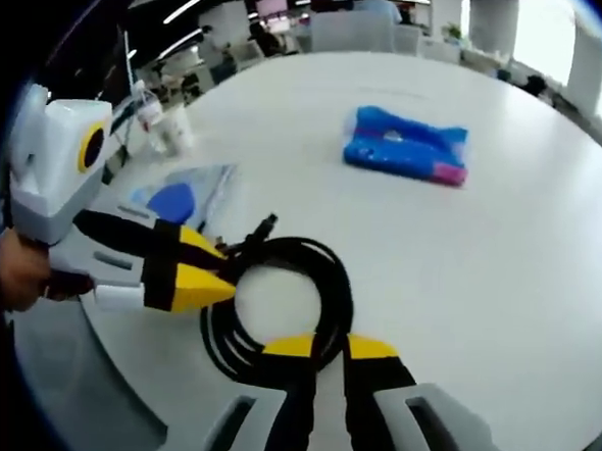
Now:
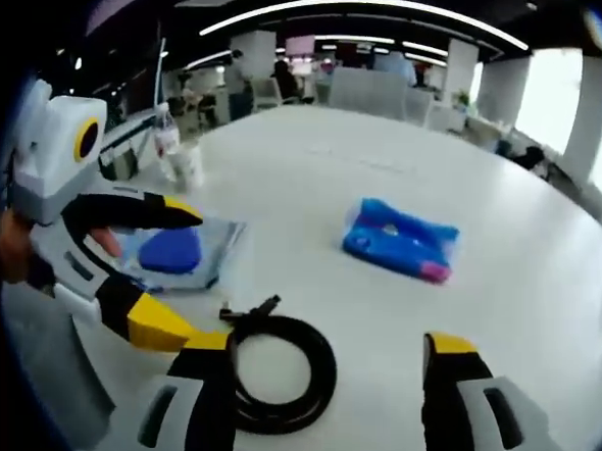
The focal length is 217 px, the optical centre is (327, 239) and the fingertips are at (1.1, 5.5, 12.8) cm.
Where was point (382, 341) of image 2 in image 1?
[400, 250]
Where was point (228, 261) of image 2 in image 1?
[221, 199]
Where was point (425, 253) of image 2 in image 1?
[435, 156]
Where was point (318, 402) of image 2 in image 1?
[334, 334]
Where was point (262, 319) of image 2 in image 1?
[259, 247]
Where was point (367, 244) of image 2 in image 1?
[370, 152]
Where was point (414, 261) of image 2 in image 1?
[425, 165]
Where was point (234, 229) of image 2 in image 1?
[225, 171]
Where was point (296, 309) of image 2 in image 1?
[296, 228]
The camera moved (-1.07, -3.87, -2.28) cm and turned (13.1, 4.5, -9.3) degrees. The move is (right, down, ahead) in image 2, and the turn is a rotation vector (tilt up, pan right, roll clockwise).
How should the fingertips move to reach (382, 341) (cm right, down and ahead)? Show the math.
In image 1: (400, 250)
Lens distortion: too large to triangulate
Estimated depth ≈ 17.9 cm
Right of the camera ≈ 5.1 cm
Down from the camera ≈ 9.4 cm
From the fingertips = (right, down, depth) - fingertips = (5.1, 9.4, 17.9) - (1.1, 5.5, 12.8) = (4.0, 3.9, 5.1) cm
Between the fingers? no
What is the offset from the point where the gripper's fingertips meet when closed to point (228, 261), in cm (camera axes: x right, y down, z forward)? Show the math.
In image 1: (221, 199)
Lens distortion: too large to triangulate
Estimated depth ≈ 23.6 cm
Right of the camera ≈ -11.6 cm
Down from the camera ≈ 2.6 cm
From the fingertips = (right, down, depth) - fingertips = (-11.6, 2.6, 23.6) - (1.1, 5.5, 12.8) = (-12.7, -2.9, 10.8) cm
Between the fingers? no
